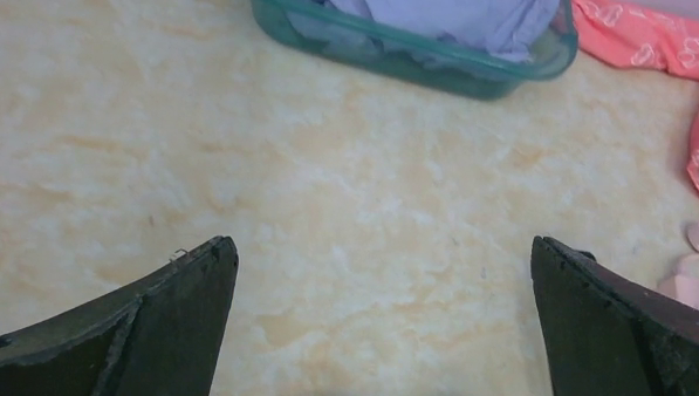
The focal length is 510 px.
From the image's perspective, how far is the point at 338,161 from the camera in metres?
0.48

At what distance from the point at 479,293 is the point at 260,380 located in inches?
7.93

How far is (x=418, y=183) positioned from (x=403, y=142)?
0.153 ft

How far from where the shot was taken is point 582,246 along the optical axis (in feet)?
1.64

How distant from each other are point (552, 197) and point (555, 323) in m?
0.42

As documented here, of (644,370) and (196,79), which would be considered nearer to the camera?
(644,370)

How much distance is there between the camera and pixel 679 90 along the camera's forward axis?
0.65 metres

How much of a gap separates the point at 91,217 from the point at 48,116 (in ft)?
0.33

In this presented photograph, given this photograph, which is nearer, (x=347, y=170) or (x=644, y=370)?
(x=644, y=370)

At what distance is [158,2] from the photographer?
510 millimetres

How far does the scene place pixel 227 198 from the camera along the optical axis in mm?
437

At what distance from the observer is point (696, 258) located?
20.38 inches

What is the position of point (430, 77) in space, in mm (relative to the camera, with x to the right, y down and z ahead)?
(86, -127, 529)

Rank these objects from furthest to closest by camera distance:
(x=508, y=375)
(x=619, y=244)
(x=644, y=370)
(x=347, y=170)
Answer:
(x=619, y=244) → (x=347, y=170) → (x=508, y=375) → (x=644, y=370)

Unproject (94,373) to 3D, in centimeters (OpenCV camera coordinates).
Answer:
(-3.8, 2.6, 7.9)

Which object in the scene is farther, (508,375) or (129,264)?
(508,375)

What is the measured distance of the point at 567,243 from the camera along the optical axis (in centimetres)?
49.7

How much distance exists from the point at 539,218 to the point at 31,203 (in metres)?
0.45

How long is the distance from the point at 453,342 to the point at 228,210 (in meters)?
0.22

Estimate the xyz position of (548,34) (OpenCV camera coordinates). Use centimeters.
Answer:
(21.8, -17.9, 53.3)

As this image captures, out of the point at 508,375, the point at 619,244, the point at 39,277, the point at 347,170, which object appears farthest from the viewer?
the point at 619,244

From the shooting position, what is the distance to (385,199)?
0.47 m

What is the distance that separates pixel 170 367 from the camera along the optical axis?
4.19 inches
